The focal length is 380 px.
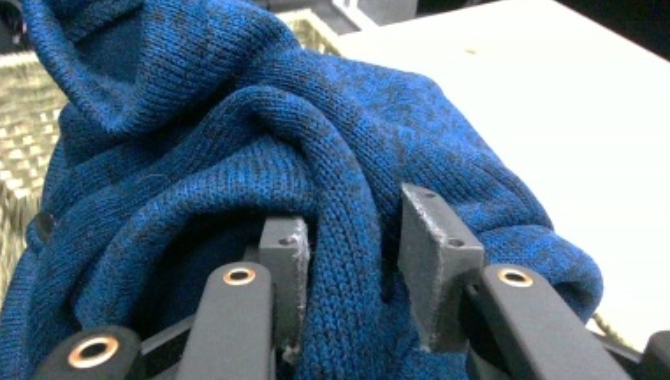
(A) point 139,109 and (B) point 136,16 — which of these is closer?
(A) point 139,109

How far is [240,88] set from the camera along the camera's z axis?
3.79 inches

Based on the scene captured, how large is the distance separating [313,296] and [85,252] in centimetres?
5.8

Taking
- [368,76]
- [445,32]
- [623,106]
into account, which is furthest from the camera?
[445,32]

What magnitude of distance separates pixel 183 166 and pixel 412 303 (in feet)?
0.209

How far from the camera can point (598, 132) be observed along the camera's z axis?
454mm

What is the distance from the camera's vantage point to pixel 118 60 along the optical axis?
108mm

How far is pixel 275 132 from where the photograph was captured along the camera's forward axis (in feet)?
0.296

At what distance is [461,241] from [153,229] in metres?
0.064

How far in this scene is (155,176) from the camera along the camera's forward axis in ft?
0.307

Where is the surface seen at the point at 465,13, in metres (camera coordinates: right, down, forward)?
(0.207, -0.282, 0.615)

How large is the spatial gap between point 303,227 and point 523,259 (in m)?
0.054

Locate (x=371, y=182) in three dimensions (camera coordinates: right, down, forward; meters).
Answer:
(0.009, -0.002, 0.095)

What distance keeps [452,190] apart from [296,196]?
45mm

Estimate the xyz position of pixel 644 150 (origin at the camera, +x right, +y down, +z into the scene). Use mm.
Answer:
(350, -45, 445)

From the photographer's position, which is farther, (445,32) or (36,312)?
(445,32)

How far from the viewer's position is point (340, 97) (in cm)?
9.3

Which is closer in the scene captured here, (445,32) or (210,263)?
(210,263)

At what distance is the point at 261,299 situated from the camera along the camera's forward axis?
6.2 centimetres

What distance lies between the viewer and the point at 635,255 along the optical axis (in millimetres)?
345

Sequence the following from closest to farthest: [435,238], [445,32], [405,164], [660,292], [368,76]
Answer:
[435,238], [405,164], [368,76], [660,292], [445,32]

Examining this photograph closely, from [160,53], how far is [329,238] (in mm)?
67

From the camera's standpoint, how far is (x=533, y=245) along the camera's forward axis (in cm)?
9.6
